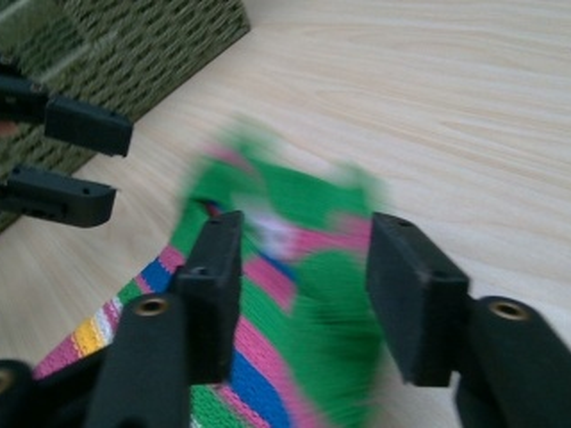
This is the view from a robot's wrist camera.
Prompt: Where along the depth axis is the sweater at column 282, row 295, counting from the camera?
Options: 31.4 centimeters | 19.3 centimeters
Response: 19.3 centimeters

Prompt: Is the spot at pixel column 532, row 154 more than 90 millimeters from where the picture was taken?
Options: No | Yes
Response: Yes

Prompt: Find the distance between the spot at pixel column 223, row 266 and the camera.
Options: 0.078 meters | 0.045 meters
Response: 0.078 meters

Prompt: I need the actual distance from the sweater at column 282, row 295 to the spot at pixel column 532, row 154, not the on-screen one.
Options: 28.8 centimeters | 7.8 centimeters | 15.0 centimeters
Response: 15.0 centimeters

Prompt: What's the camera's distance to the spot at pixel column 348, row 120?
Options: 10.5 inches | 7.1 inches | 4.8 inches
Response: 10.5 inches

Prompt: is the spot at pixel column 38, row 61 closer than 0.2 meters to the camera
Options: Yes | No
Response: No

